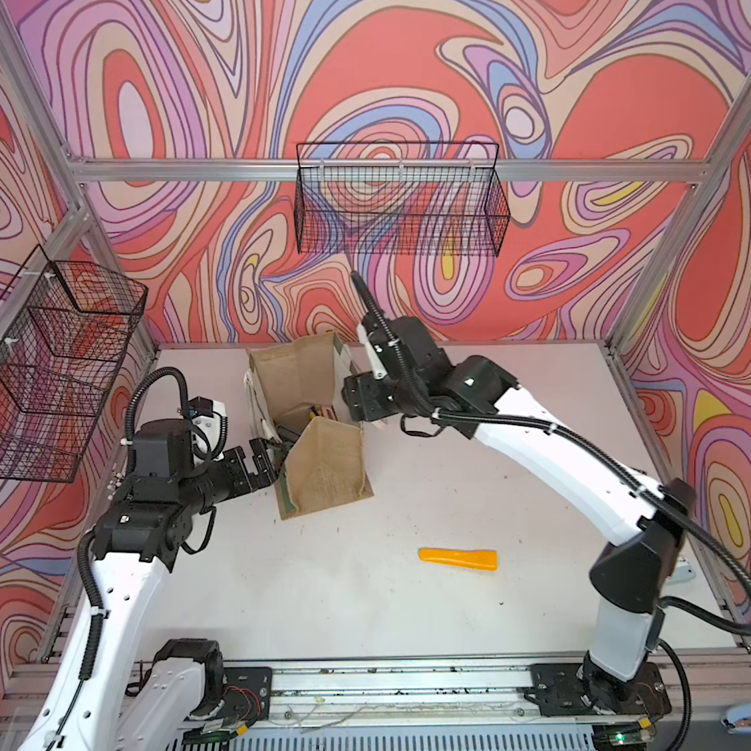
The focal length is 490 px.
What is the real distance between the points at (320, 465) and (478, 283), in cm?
56.9
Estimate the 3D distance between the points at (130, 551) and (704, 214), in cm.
113.3
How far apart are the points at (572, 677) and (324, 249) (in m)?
0.915
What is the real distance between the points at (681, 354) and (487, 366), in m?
0.706
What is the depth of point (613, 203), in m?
0.985
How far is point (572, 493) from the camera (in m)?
0.493
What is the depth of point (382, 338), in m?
0.560
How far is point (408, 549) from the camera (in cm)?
90.0
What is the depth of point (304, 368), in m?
0.964
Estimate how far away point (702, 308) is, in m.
0.895
